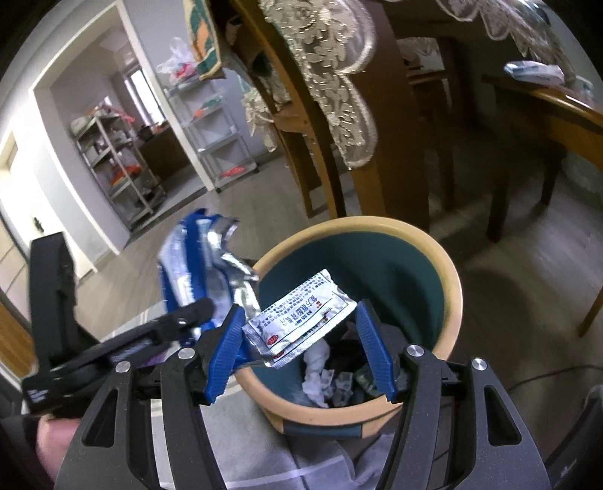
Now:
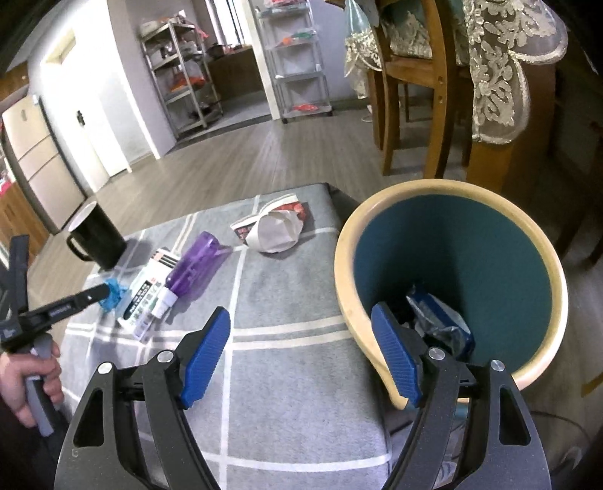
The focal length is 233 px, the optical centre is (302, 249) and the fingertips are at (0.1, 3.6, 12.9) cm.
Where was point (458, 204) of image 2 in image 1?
[338, 241]
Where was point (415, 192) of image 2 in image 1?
[293, 247]
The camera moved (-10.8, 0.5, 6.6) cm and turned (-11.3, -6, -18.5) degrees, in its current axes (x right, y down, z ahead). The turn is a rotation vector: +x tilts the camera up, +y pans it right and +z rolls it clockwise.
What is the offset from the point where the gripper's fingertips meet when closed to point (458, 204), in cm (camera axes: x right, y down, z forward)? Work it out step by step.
Same point in image 1: (338, 241)
Lens distortion: too large to triangulate
Depth: about 25.1 cm
Right of the camera: about 20.4 cm
Down from the camera: about -5.8 cm
From the fingertips = (right, down, depth) - fingertips = (20.4, -5.8, 25.1) - (0.1, 3.6, 12.9) = (20.3, -9.4, 12.2) cm
If I closed now, would that point be between the fingertips? no
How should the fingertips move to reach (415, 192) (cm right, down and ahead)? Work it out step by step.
Same point in image 1: (293, 247)
Lens distortion: too large to triangulate
Depth: about 25.6 cm
Right of the camera: about 14.0 cm
Down from the camera: about -7.0 cm
From the fingertips = (right, down, depth) - fingertips = (14.0, -7.0, 25.6) - (0.1, 3.6, 12.9) = (13.9, -10.6, 12.7) cm
If I closed now, would that point be between the fingertips? no
